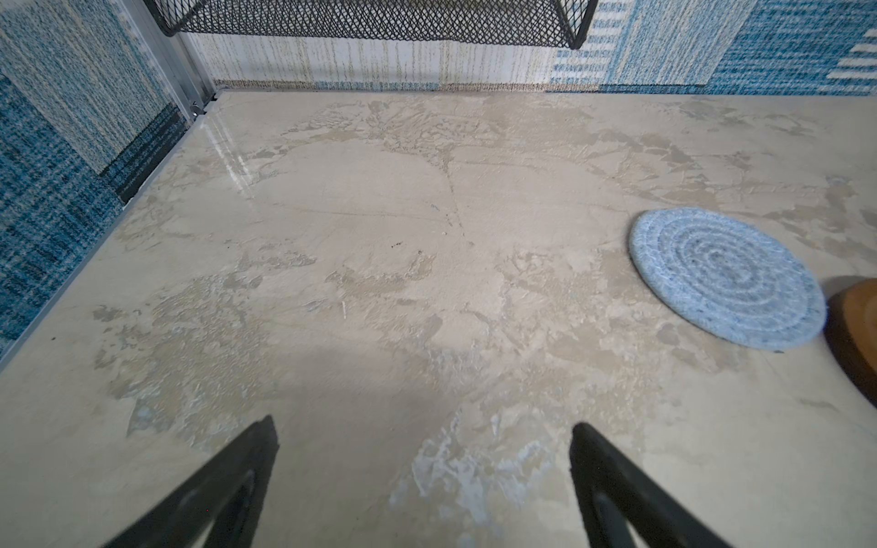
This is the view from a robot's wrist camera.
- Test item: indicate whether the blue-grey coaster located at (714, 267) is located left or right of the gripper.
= right
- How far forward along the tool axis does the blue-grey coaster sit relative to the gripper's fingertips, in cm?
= 11.5
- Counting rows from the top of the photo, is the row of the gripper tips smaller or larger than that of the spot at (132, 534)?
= smaller
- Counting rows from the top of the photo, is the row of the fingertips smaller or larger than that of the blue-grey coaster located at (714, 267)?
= larger
